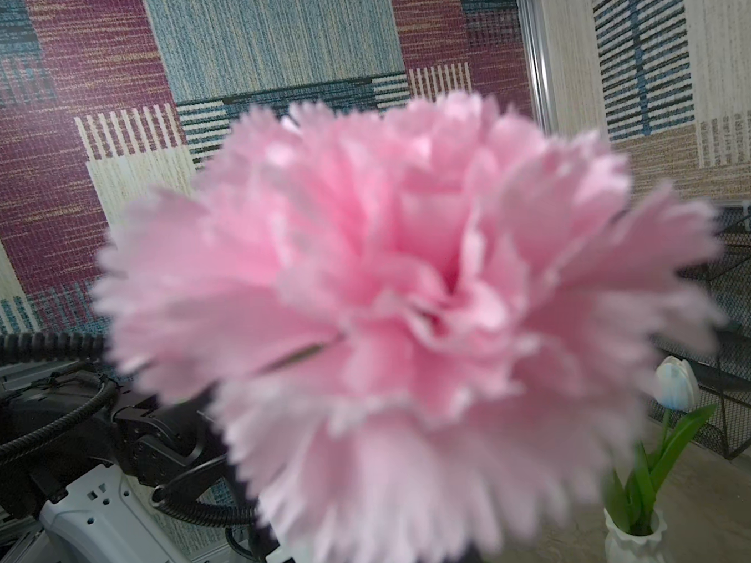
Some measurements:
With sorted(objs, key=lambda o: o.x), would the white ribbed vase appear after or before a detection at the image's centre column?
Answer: After
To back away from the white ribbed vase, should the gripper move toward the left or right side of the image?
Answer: Left
